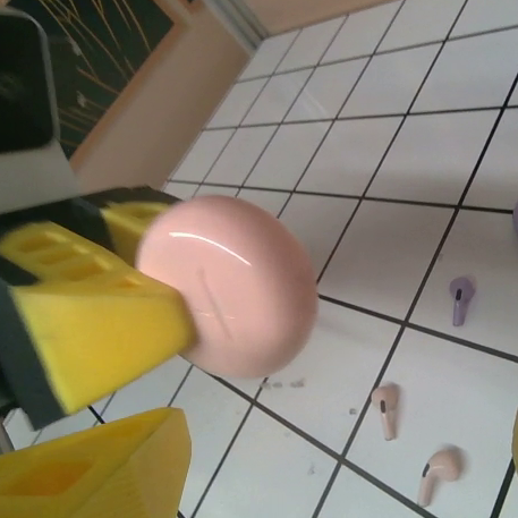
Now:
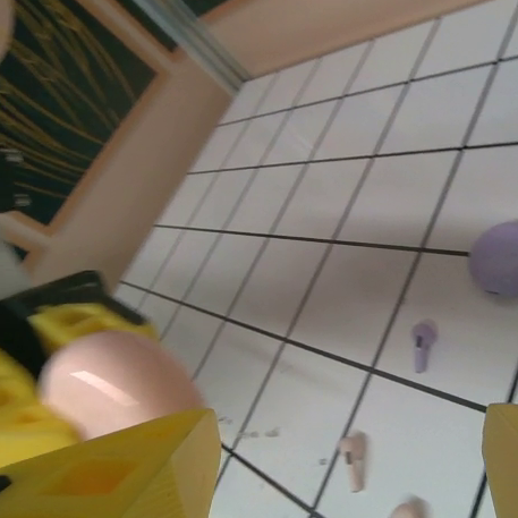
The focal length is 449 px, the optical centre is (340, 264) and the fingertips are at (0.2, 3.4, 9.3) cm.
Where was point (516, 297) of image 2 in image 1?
out of view
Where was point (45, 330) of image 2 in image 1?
[117, 221]
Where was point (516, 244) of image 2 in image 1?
out of view
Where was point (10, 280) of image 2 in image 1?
[69, 183]
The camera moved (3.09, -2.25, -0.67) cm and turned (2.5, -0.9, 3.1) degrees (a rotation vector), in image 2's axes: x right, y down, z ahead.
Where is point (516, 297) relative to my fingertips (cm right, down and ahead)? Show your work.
Same point in image 1: out of view, so can't triangulate
Depth ≈ 28.2 cm
Right of the camera = (x - centre x) * depth / focal length = (516 - 340) * 28.2 / 449 = 11.1 cm
Down from the camera = (y - centre y) * depth / focal length = (297 - 264) * 28.2 / 449 = 2.1 cm
Offset = (right, down, depth) - fingertips = (11.1, 2.1, 28.2) - (0.2, 3.4, 9.3) = (10.9, -1.3, 18.9) cm
Between the fingers? no
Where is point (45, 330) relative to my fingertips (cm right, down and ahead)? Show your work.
Same point in image 1: (117, 221)
Lens distortion: small
Without the rotation = (117, 221) rotated by (-2.5, 0.9, -3.1) degrees = (125, 253)
Disparity in x = 125 - 45 = 80 px
Pixels from centre = 125 - 340 = -215 px
Depth = (focal length * move right - pixels from centre * move ahead) / disparity = (449 * 3.09 - (-215) * (-0.67)) / 80 = (1387.41 - 144.05) / 80 = 1243.36 / 80 = 15.5 cm
Right of the camera = (x - centre x) * depth / focal length = (45 - 340) * 15.5 / 449 = -10.2 cm
Down from the camera = (y - centre y) * depth / focal length = (330 - 264) * 15.5 / 449 = 2.3 cm
Offset = (right, down, depth) - fingertips = (-10.2, 2.3, 15.5) - (0.2, 3.4, 9.3) = (-10.4, -1.1, 6.2) cm
Between the fingers? no
